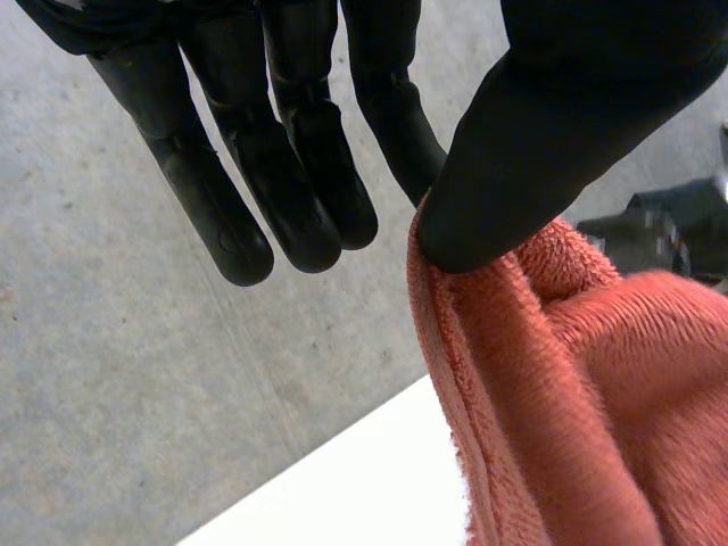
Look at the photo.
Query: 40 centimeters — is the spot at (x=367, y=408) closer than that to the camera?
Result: No.
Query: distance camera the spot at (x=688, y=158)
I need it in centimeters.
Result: Looks like 132.4 centimeters.
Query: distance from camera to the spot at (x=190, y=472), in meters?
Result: It's 0.646 meters away.
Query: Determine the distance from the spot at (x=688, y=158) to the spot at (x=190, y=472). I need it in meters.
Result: They're about 1.537 meters apart.
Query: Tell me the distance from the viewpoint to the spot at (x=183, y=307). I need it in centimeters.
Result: Looks like 66.0 centimeters.
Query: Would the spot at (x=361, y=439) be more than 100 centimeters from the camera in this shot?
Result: No.
